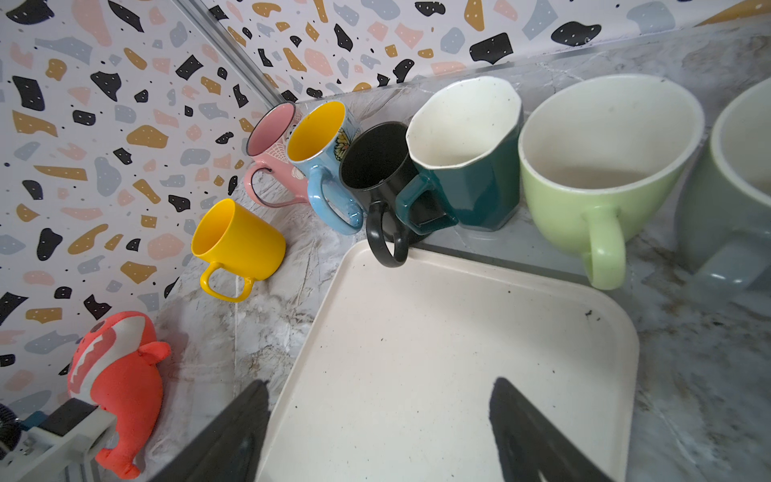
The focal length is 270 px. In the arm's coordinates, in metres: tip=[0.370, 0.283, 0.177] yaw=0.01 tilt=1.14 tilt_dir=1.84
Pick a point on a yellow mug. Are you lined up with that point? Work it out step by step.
Yellow mug: pixel (237, 242)
Where the gripper would land if lowered vertically: (476, 417)
Gap right in the image ≈ -0.242 m
Gap up in the image ≈ 0.181 m
Image right, in the arm's axes = (cos(yaw), sin(yaw)) = (cos(0.01), sin(0.01)) = (1.000, 0.010)
Image up, in the arm's axes = (-sin(yaw), cos(yaw)) = (-0.010, 1.000)
Move = gap right × image right + gap up × image up = -0.242 × (1.000, 0.010) + 0.181 × (-0.010, 1.000) = (-0.244, 0.179) m
Goal = tip + move = (0.370, 0.283) + (-0.244, 0.179) = (0.126, 0.462) m
Length of the move = √((-0.244)² + 0.179²) = 0.303 m
Lined up (within 0.02 m)? 0.303 ≥ 0.02, so no
